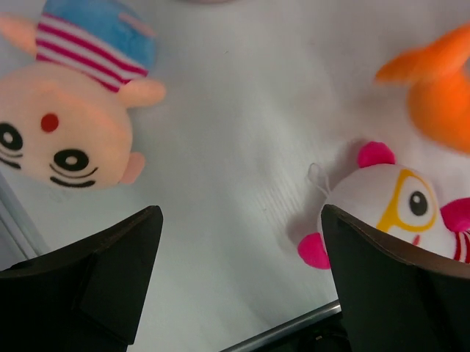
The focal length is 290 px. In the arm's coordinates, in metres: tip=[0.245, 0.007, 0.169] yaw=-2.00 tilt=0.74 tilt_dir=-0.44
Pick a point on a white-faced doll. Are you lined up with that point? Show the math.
White-faced doll: at (396, 205)
Spot straight below the gripper: (241, 175)
Offset right in the picture: about 0.130 m
Offset up in the picture: about -0.018 m
Picture right, in the arm's axes = (cos(yaw), sin(yaw)) = (cos(-2.00), sin(-2.00)) = (-0.416, -0.909)
Picture up, in the arm's axes = (-sin(yaw), cos(yaw)) = (0.909, -0.416)
Move = offset right * picture right + offset up * picture up = 0.130 * (-0.416, -0.909) + (-0.018) * (0.909, -0.416) = (-0.070, -0.111) m
New position = tip + move = (0.245, 0.007) + (-0.070, -0.111) = (0.175, -0.104) m
Distance to move = sqrt((-0.070)^2 + (-0.111)^2) = 0.131 m
Lined up (within 0.02 m)? 0.131 >= 0.02, so no
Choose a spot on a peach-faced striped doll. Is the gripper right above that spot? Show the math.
Peach-faced striped doll: at (65, 125)
Spot straight below the gripper: (241, 175)
Offset right in the picture: about -0.125 m
Offset up in the picture: about 0.050 m
Picture right, in the arm's axes = (cos(yaw), sin(yaw)) = (cos(-2.00), sin(-2.00)) = (-0.416, -0.909)
Picture up, in the arm's axes = (-sin(yaw), cos(yaw)) = (0.909, -0.416)
Move = offset right * picture right + offset up * picture up = -0.125 * (-0.416, -0.909) + 0.050 * (0.909, -0.416) = (0.097, 0.093) m
New position = tip + move = (0.245, 0.007) + (0.097, 0.093) = (0.342, 0.100) m
Distance to move = sqrt(0.097^2 + 0.093^2) = 0.134 m
Lined up (within 0.02 m)? 0.134 >= 0.02, so no
